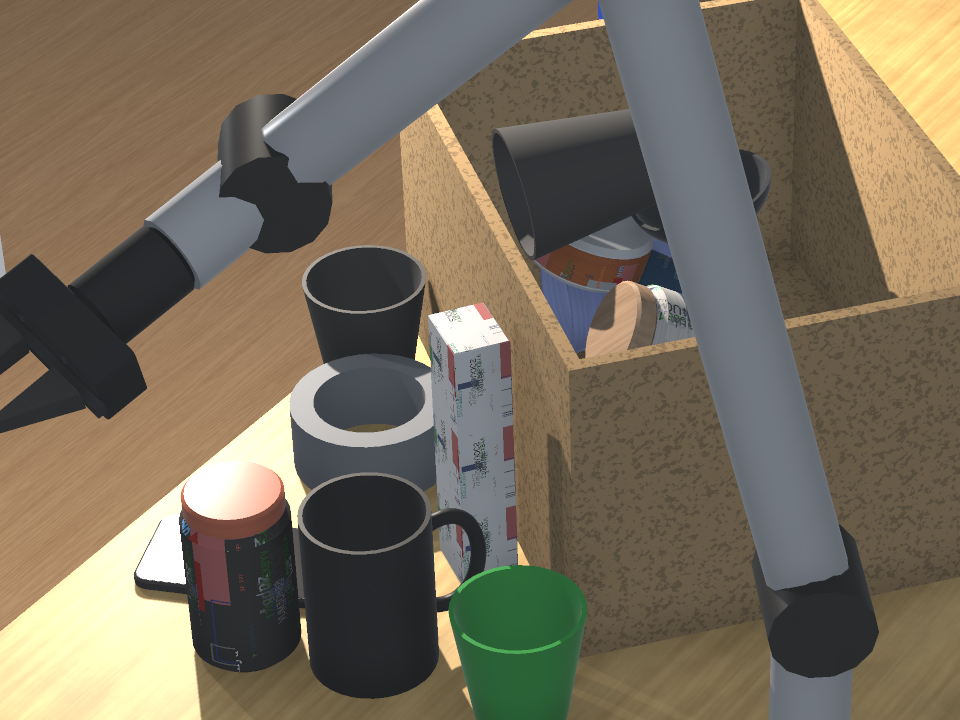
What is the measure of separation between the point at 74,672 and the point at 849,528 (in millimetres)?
493

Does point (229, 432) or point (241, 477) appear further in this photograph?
point (229, 432)

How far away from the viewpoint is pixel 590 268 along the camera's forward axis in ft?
6.760

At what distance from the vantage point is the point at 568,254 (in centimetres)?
205.9

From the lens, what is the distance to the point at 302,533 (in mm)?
1838

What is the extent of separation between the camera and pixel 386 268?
215.8 cm

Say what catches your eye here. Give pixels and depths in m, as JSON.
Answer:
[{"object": "cup", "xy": [365, 301], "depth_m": 2.172}]

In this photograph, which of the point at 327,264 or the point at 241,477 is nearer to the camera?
the point at 241,477

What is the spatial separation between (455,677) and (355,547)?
10.3 cm

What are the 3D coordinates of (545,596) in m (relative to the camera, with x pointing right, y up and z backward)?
(0.040, -0.144, -1.860)

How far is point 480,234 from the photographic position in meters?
1.943

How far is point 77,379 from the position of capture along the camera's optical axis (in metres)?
1.535

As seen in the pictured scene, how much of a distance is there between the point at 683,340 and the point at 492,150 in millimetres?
307

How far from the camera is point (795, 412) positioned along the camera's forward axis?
1.548 meters

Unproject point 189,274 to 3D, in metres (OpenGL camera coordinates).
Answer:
(-0.148, 0.044, -1.557)

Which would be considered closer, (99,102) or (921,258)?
(921,258)

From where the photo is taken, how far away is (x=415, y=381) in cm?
207.9

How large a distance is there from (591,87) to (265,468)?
0.428 metres
